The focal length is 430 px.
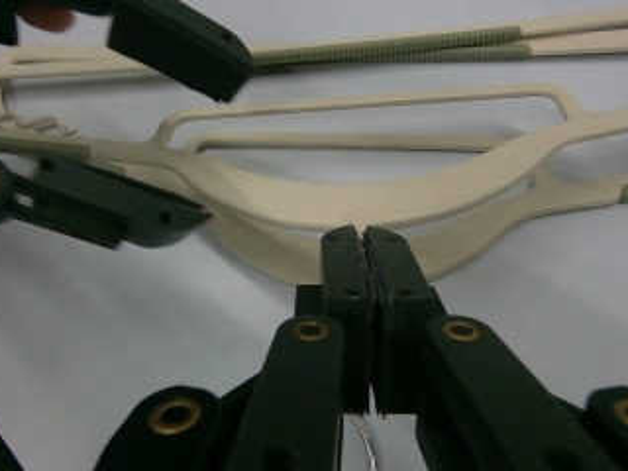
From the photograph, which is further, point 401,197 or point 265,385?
point 401,197

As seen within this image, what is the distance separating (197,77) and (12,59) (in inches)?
7.13

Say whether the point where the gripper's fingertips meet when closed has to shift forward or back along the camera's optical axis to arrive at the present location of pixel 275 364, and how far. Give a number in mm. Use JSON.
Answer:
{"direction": "back", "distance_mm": 52}

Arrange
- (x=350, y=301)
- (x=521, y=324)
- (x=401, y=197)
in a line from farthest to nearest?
(x=521, y=324)
(x=401, y=197)
(x=350, y=301)

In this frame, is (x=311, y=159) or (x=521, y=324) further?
(x=311, y=159)

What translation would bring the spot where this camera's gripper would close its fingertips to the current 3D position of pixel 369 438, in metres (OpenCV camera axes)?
(0.006, 0.057, 0.020)

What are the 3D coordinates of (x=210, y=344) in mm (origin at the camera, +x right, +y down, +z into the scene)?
(-37, 39, 155)

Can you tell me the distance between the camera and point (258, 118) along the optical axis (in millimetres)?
200

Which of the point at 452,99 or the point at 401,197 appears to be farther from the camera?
the point at 452,99

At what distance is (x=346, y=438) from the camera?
13.3cm

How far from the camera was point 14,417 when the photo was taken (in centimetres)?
15.5

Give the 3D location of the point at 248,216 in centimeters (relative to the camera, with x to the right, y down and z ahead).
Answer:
(-1.8, -0.5, 11.9)

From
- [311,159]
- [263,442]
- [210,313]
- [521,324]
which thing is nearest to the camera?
[263,442]

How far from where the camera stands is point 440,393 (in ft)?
0.222

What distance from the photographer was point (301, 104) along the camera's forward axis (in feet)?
0.645

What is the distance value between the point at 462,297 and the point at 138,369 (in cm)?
11.8

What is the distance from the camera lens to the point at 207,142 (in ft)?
0.640

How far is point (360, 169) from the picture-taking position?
7.02 inches

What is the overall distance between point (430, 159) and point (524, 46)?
71 mm

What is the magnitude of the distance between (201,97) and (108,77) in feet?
0.196

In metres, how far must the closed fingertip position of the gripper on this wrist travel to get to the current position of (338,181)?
0.071

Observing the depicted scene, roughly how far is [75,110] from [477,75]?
200 mm

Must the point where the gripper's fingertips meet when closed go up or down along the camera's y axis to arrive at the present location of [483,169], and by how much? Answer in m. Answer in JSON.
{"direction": "up", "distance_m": 0.024}

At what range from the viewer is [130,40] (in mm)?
125

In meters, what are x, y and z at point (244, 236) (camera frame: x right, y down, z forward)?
(-0.027, 0.000, 0.167)

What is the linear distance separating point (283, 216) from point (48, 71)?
0.201m

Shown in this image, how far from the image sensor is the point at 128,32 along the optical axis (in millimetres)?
123
